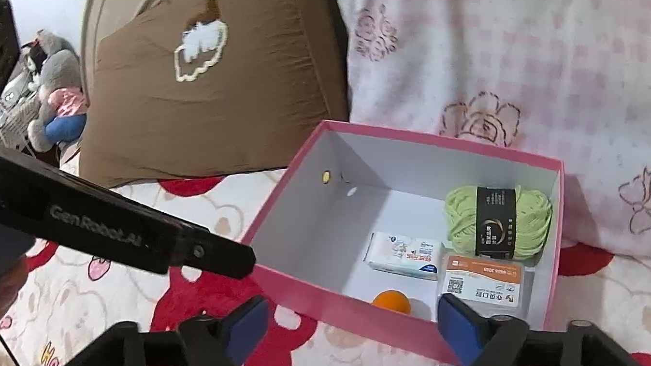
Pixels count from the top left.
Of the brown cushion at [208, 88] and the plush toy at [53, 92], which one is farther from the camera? The plush toy
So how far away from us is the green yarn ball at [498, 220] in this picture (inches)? Around 13.5 in
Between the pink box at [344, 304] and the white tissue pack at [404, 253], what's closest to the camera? The pink box
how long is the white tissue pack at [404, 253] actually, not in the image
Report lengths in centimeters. Around 8.2 cm
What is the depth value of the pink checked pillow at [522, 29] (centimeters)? Around 29.9 cm
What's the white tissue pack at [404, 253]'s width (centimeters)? Around 4.3 cm
